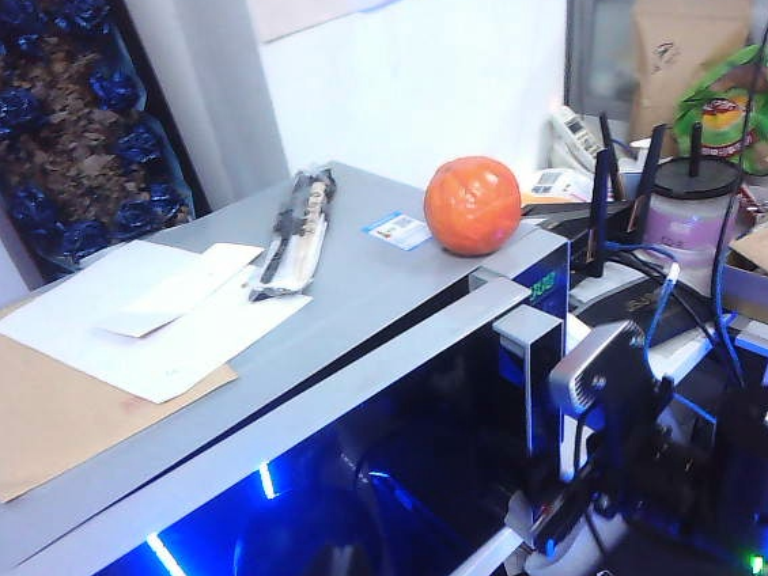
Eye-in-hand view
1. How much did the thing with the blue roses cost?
I can't tell from the photo.
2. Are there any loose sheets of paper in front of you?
Yes, there are.
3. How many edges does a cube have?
Twelve.
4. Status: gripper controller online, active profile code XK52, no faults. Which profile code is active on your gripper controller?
XK52
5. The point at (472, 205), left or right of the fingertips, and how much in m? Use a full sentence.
The side-to-side move that centers the gripper on the point at (472, 205) is 0.057 meters to the right.
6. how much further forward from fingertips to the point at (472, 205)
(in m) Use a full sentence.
Depth-wise, along the approach, the point at (472, 205) lies in front of the fingers by 0.365 meters.
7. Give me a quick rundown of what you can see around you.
I see a grey surface holding a round orange object, a long item in clear plastic wrapping, a small card and some papers. Below it is a dark panel with blue lights, and to the right are black antennas, cables and a lidded container. Dark blue roses are on the left, next to a pale wall.
